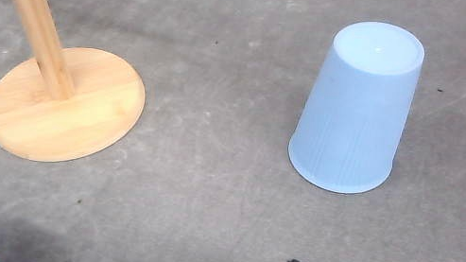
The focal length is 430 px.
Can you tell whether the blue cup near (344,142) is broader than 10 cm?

no

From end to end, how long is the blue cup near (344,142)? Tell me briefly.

12.7 cm, roughly.

